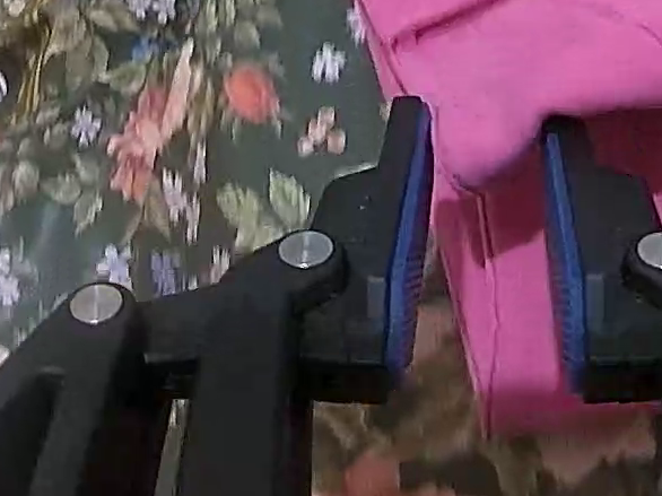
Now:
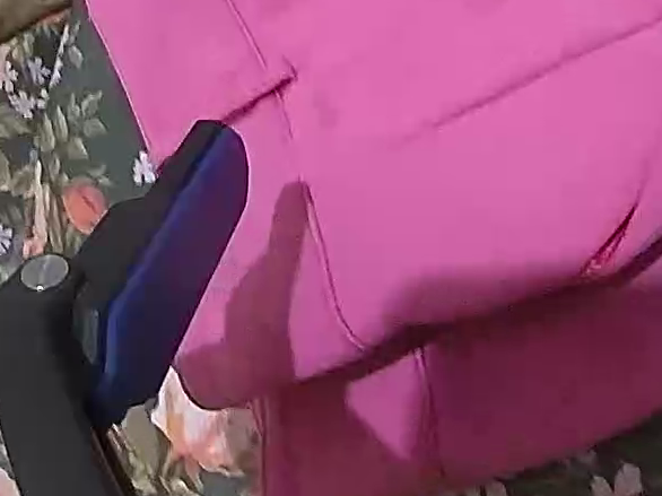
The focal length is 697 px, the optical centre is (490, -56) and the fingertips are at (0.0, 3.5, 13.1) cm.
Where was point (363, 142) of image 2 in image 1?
[643, 41]
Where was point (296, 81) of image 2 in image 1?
out of view
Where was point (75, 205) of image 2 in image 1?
[238, 88]
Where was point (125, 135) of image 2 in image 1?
[315, 25]
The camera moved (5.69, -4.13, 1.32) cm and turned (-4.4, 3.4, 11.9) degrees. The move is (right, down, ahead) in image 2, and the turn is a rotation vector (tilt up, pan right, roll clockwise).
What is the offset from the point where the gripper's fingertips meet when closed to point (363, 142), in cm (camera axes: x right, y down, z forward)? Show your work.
In image 1: (643, 41)
Lens distortion: small
Corrected for the turn = (643, 41) rotated by (4.4, -3.4, -11.9) degrees = (611, -42)
Shift in x = 611 - 363 = 248 px
Pixels from centre = 611 - 490 = 121 px
Depth = (focal length * move right - pixels from centre * move ahead) / shift = (697 * 5.69 - 121 * 1.32) / 248 = (3965.93 - 159.72) / 248 = 3806.21 / 248 = 15.3 cm
Right of the camera ≈ -2.9 cm
Down from the camera ≈ 4.6 cm
Offset = (right, down, depth) - fingertips = (-2.9, 4.6, 15.3) - (0.0, 3.5, 13.1) = (-2.9, 1.1, 2.2) cm
Would closing now pinch that exact spot? no
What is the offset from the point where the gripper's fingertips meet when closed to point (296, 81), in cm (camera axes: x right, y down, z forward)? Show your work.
In image 1: out of view, so can't triangulate
Depth ≈ 17.5 cm
Right of the camera ≈ -5.1 cm
Down from the camera ≈ 3.6 cm
Offset = (right, down, depth) - fingertips = (-5.1, 3.6, 17.5) - (0.0, 3.5, 13.1) = (-5.1, 0.1, 4.4) cm
Would closing now pinch that exact spot? no
